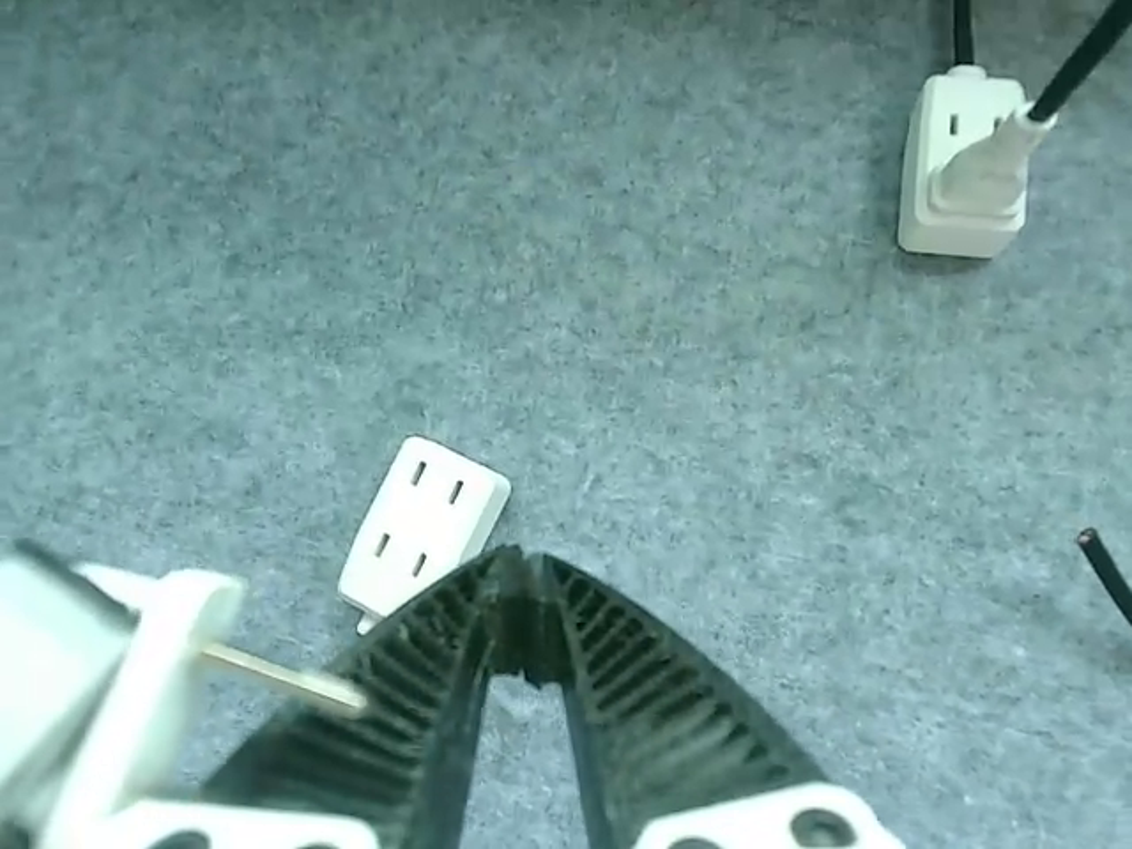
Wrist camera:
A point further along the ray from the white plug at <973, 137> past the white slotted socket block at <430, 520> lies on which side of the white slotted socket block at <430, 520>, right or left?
left
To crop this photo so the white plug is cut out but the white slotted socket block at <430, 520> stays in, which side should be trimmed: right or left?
right
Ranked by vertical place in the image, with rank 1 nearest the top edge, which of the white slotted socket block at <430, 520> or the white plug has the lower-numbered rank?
the white plug
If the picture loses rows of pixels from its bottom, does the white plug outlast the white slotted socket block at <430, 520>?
yes
